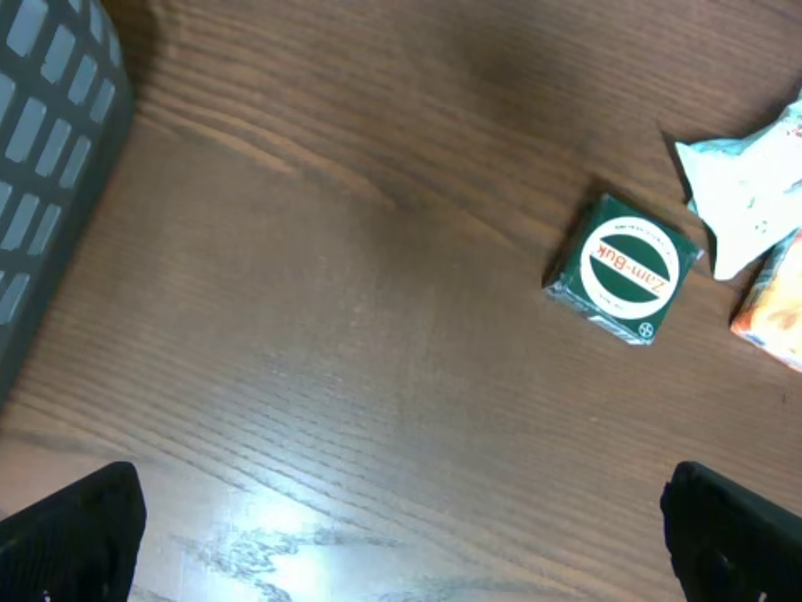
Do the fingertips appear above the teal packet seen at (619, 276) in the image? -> no
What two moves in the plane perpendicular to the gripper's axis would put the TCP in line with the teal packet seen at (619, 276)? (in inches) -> 4.8 in to the right / 1.8 in down
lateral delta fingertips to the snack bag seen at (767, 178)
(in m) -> 0.207 m to the right
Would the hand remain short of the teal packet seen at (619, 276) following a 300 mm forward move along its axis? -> no
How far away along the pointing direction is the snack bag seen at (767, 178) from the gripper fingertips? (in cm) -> approx. 23.1 cm
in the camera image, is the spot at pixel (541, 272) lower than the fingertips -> no
